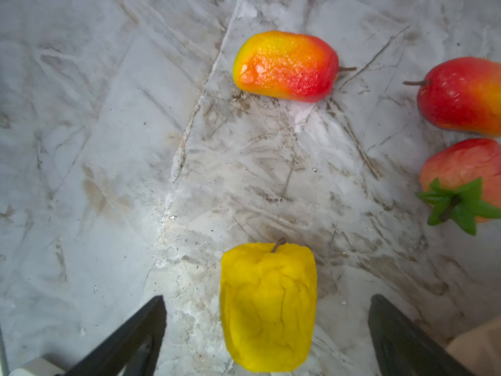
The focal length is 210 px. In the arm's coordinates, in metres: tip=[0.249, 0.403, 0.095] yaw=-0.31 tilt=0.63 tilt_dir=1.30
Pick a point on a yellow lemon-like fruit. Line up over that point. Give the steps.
Yellow lemon-like fruit: at (269, 273)
Going straight down, the gripper lands at: (266, 293)
Offset right in the picture ≈ 0.001 m
Offset up in the picture ≈ 0.009 m
Picture right, in the arm's axes = (cos(yaw), sin(yaw)) = (cos(-0.31), sin(-0.31)) = (0.952, -0.305)
Picture up, in the arm's axes = (-sin(yaw), cos(yaw)) = (0.305, 0.952)
Move = offset right × picture right + offset up × picture up = 0.001 × (0.952, -0.305) + 0.009 × (0.305, 0.952) = (0.004, 0.008) m
Goal = tip + move = (0.249, 0.403) + (0.004, 0.008) = (0.253, 0.411) m
Distance to move = √(0.004² + 0.008²) = 0.009 m
Lined up to begin with (within 0.02 m)? 0.009 < 0.02, so yes
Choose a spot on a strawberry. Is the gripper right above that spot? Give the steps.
Strawberry: at (472, 182)
Going straight down, the gripper lands at: (266, 293)
Offset right in the picture ≈ 0.131 m
Offset up in the picture ≈ 0.058 m
Picture right, in the arm's axes = (cos(yaw), sin(yaw)) = (cos(-0.31), sin(-0.31)) = (0.952, -0.305)
Picture up, in the arm's axes = (-sin(yaw), cos(yaw)) = (0.305, 0.952)
Move = offset right × picture right + offset up × picture up = 0.131 × (0.952, -0.305) + 0.058 × (0.305, 0.952) = (0.142, 0.015) m
Goal = tip + move = (0.249, 0.403) + (0.142, 0.015) = (0.391, 0.418) m
Distance to move = √(0.142² + 0.015²) = 0.143 m
Lined up (within 0.02 m)? 0.143 ≥ 0.02, so no
